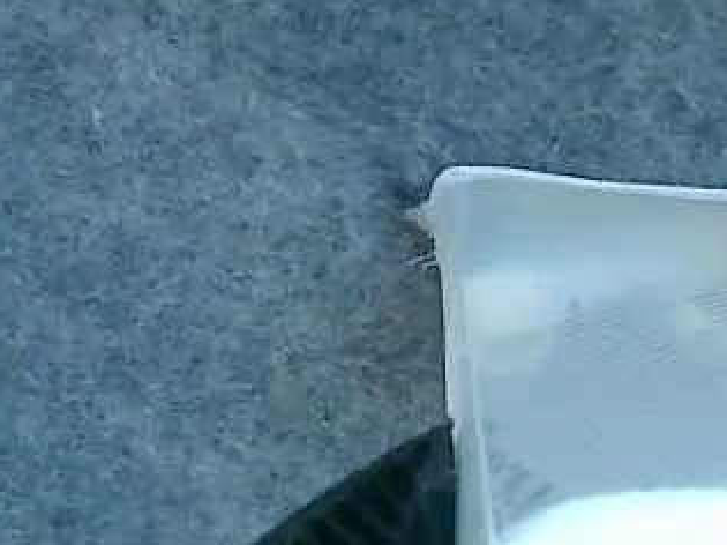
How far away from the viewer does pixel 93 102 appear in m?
0.28

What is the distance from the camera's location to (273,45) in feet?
0.91

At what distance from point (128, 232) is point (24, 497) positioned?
0.07 metres

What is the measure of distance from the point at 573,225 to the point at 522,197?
2.4cm

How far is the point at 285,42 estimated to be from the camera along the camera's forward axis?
27.7 centimetres

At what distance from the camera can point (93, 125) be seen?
0.28 metres

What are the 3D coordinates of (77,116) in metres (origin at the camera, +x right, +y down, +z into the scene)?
(-0.072, -0.039, 0.280)

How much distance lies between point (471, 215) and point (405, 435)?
6.1cm

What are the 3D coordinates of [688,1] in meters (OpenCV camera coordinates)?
(0.085, -0.071, 0.268)

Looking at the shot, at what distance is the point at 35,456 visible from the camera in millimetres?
282

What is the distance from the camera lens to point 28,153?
0.923 feet

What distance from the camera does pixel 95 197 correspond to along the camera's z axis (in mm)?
280

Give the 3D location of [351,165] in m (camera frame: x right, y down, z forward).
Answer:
(-0.003, -0.028, 0.275)

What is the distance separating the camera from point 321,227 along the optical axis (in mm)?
276

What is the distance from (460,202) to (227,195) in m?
0.06

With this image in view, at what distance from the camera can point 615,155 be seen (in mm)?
270

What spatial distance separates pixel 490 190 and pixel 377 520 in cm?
16.2
